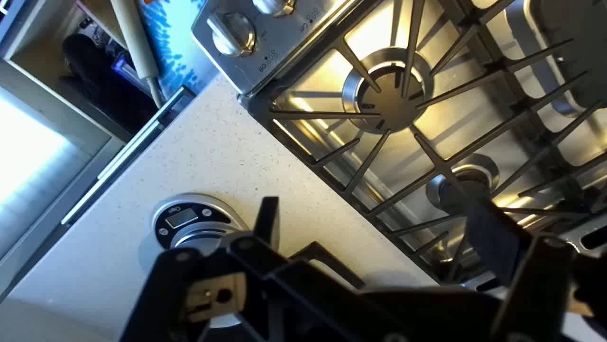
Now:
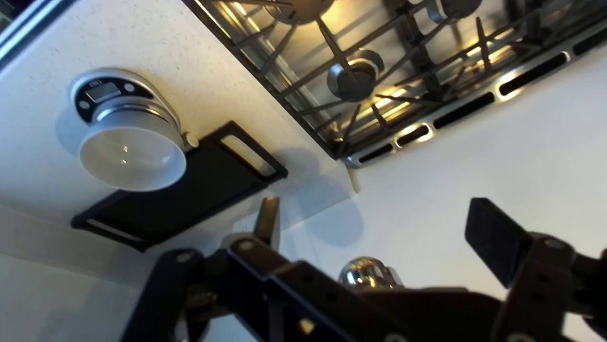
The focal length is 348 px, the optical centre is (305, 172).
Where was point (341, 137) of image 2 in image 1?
[450, 258]
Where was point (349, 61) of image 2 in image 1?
[453, 169]
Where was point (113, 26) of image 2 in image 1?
[193, 153]
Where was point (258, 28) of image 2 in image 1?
[342, 142]
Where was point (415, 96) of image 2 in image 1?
[546, 206]
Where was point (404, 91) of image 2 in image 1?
[528, 199]
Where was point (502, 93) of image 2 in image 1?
out of view
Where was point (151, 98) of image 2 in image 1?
[229, 221]
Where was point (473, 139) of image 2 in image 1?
out of view
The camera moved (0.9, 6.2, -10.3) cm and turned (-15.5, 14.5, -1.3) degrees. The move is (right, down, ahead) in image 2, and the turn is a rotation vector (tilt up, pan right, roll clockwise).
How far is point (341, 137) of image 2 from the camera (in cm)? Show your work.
In image 1: (450, 258)
Lens distortion: small
With the camera's turn undone = (450, 258) rotated by (15.5, -14.5, 1.3) degrees = (351, 161)
Parallax in y = 161 - 137 = 24 px
Pixels from centre = 161 - 172 = -11 px
Depth = (focal length * move down - pixels from centre * move ahead) / parallax = (348 * 6.2 - (-11) * (-10.3)) / 24 = (2157.6 - 113.3) / 24 = 2044.3 / 24 = 85.2 cm
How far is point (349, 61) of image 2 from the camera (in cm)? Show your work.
In image 1: (453, 169)
Lens distortion: small
With the camera's turn undone = (453, 169) rotated by (15.5, -14.5, 1.3) degrees = (361, 78)
Parallax in y = 78 - 61 = 17 px
Pixels from centre = 78 - 172 = -94 px
Depth = (focal length * move down - pixels from centre * move ahead) / parallax = (348 * 6.2 - (-94) * (-10.3)) / 17 = (2157.6 - 968.2) / 17 = 1189.4 / 17 = 70.0 cm
